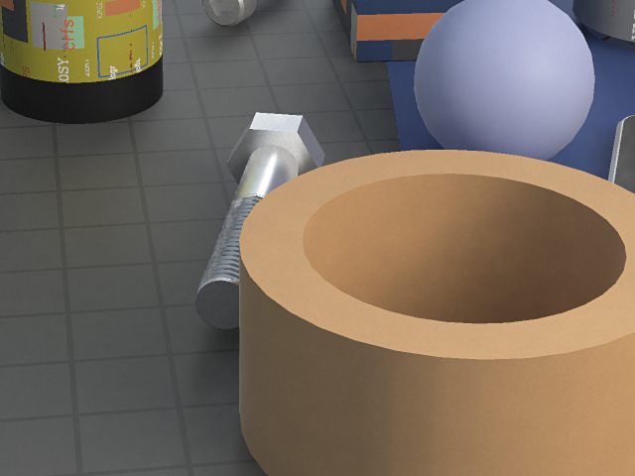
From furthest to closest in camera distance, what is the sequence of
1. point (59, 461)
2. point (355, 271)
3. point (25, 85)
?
point (25, 85)
point (355, 271)
point (59, 461)

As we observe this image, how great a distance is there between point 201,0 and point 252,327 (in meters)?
0.32

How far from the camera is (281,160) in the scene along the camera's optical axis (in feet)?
1.70

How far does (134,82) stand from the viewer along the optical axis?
58.9 centimetres

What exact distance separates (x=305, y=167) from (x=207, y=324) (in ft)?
0.25

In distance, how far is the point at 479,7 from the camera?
534 mm

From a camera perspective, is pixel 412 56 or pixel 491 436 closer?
pixel 491 436

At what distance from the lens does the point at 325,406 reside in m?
0.38

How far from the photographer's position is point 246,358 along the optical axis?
1.339 ft

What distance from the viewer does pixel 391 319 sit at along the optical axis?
37.8cm

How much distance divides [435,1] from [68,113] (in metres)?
0.14

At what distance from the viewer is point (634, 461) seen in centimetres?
39.5

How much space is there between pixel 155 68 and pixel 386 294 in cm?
17.5

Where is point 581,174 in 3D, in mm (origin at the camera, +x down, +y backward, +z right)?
(-16, -445, 68)

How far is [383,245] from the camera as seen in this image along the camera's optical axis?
449mm

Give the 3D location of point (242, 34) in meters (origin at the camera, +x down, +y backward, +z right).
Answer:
(-0.078, -0.665, -0.029)

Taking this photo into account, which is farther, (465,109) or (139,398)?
(465,109)
